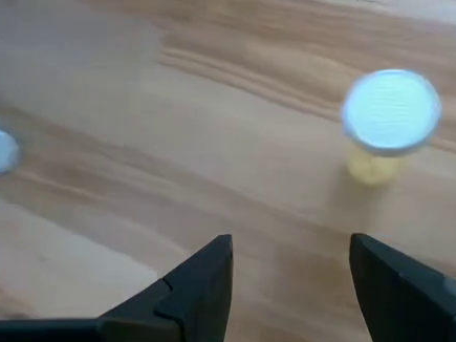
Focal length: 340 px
The TCP must translate sideways to align with the yellow bottle, by 0.027 m to the right.
Measured in the wrist cam image, the yellow bottle's vertical distance from the end effector's aim line is 0.040 m up.
From where the picture was taken, the yellow bottle is about 0.101 m away.
